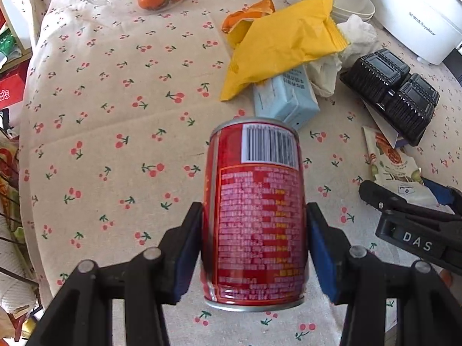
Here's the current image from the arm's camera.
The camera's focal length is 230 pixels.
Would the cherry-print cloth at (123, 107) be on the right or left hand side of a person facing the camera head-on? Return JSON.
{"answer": "right"}

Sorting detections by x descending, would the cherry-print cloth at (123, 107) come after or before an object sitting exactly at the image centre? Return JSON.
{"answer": "after"}

